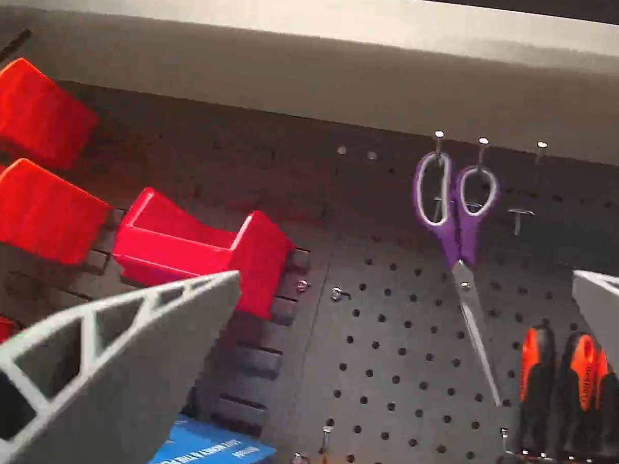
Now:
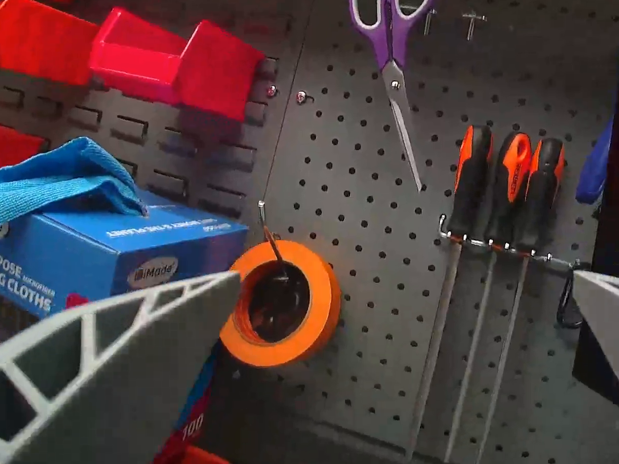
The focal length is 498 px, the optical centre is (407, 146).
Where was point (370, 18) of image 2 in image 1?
[435, 214]
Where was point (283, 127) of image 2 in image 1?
[314, 327]
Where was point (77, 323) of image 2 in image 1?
on the gripper
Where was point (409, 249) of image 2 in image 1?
out of view
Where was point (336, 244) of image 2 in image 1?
out of view
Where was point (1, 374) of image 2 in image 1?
on the gripper
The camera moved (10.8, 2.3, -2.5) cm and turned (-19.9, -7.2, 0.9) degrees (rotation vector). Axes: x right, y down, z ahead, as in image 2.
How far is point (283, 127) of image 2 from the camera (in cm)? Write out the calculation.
Match in image 1: (314, 327)
Lens distortion: small
Corrected for the turn = (314, 327) rotated by (19.9, 7.2, -0.9) degrees = (383, 146)
Parallax in x = 383 − 283 = 100 px
Pixels from centre = 383 − 407 = -24 px
Depth = (focal length × move right − pixels from centre × move ahead) / parallax = (498 × 10.8 − (-24) × (-2.5)) / 100 = (5378.4 − 60) / 100 = 5318.4 / 100 = 53.2 cm
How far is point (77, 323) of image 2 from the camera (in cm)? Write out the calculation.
Match in image 1: it moves with the camera, so can't triangulate
Depth by eye ≈ 7.4 cm
